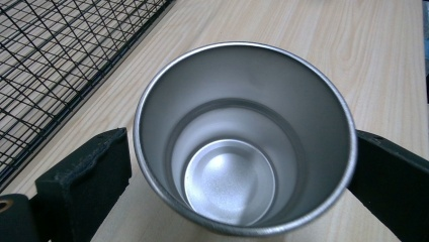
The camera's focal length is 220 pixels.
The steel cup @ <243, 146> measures 7.0 cm across.
